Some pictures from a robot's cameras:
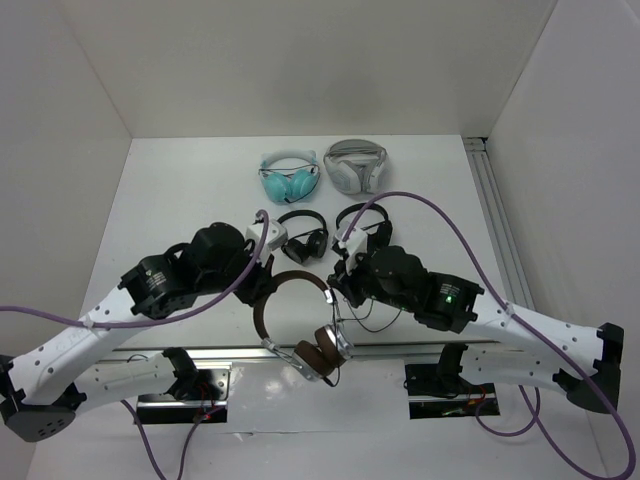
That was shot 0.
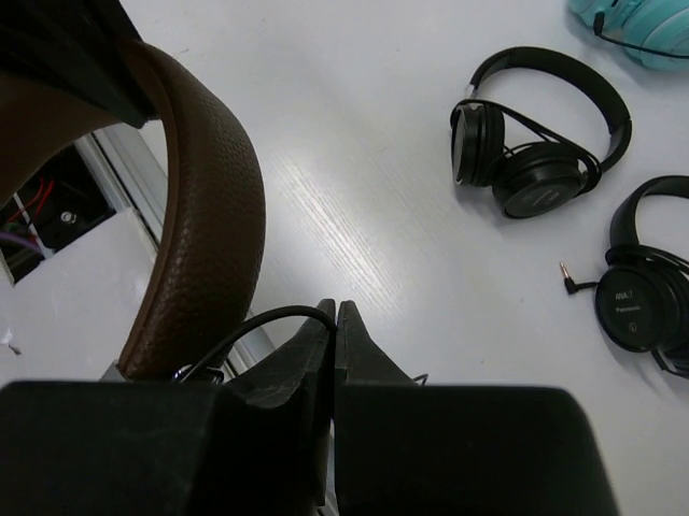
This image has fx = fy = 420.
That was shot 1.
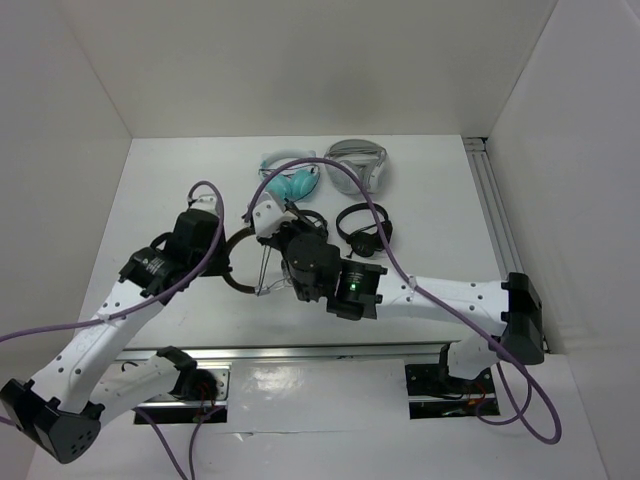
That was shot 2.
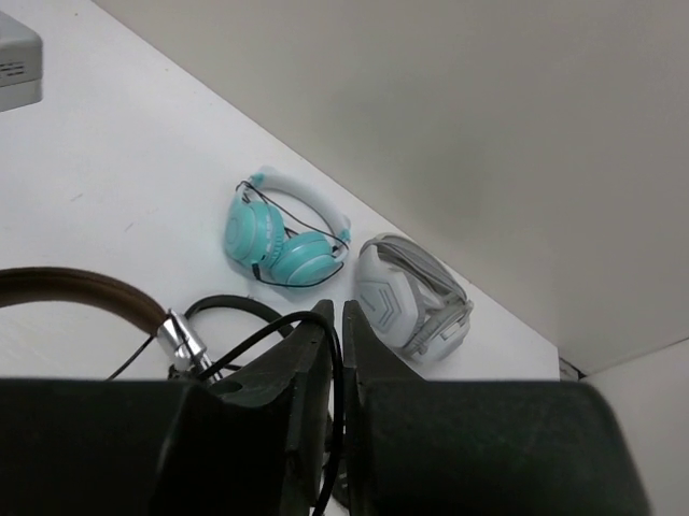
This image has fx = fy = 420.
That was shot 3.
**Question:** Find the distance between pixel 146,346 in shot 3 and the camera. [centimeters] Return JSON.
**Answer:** {"value_cm": 43.5}

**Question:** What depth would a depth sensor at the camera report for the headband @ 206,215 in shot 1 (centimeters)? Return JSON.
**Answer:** {"value_cm": 10.3}

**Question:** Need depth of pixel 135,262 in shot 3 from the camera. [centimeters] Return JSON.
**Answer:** {"value_cm": 47.8}

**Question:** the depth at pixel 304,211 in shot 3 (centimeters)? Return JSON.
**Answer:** {"value_cm": 67.0}

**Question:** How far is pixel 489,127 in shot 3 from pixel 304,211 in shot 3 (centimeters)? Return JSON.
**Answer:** {"value_cm": 30.2}

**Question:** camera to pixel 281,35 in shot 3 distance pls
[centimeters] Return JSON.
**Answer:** {"value_cm": 61.7}

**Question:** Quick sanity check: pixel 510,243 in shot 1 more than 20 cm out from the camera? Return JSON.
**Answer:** {"value": true}

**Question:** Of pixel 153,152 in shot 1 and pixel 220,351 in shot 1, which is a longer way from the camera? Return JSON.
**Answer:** {"value": "pixel 153,152 in shot 1"}

